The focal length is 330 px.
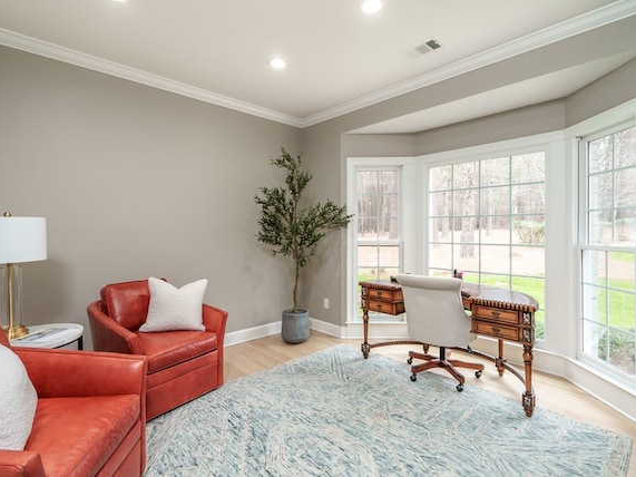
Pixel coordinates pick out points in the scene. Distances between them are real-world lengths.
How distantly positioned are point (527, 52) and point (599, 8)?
1.48 ft

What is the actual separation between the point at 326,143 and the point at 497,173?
1.96 m

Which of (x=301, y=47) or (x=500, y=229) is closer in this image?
(x=301, y=47)

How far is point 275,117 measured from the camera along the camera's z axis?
4143mm

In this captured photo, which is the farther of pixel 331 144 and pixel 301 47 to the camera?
pixel 331 144

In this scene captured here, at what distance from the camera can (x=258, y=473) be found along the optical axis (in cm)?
177

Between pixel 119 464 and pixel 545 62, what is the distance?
11.8ft

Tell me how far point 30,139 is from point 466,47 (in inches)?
138

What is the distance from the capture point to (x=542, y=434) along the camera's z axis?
6.95 feet

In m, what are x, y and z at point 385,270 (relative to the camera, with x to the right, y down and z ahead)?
(0.83, 0.39, 4.04)

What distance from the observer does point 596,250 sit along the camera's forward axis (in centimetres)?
269

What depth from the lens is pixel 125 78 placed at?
3018 mm

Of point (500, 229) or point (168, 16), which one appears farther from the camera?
point (500, 229)

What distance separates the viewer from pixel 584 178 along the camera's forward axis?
2.84m

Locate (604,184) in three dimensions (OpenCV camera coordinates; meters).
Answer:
(2.32, -0.44, 2.69)

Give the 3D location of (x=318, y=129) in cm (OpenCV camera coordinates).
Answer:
(0, -140, 427)

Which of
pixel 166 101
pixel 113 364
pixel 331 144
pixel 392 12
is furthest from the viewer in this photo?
pixel 331 144

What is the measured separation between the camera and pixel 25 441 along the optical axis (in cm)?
123

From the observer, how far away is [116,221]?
9.78 ft

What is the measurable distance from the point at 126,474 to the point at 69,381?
0.53m

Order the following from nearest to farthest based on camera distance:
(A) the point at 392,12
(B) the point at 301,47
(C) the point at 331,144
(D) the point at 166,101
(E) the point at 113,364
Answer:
(E) the point at 113,364 < (A) the point at 392,12 < (B) the point at 301,47 < (D) the point at 166,101 < (C) the point at 331,144

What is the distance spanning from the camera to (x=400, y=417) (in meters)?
2.30

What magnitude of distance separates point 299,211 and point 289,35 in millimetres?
2214
